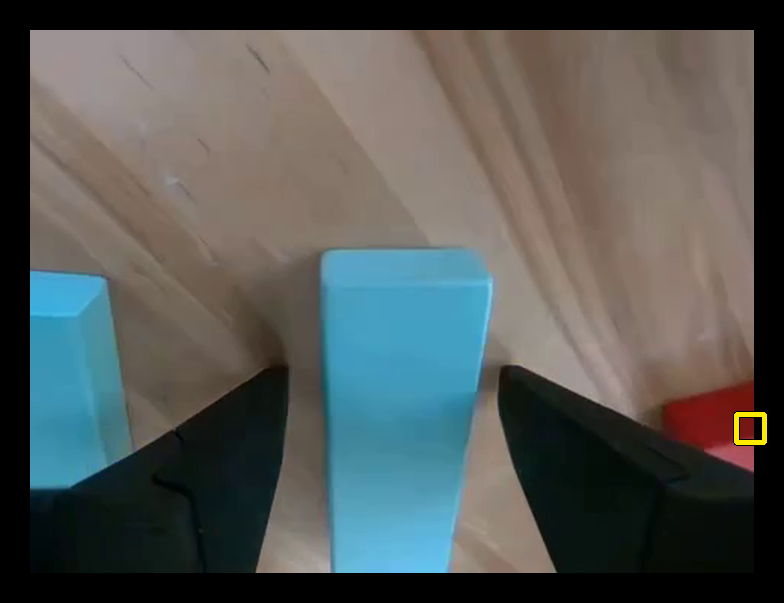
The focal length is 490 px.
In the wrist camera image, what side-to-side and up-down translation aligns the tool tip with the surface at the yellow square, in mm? Shift 78mm right and 8mm down.
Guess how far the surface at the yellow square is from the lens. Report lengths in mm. About 107mm.
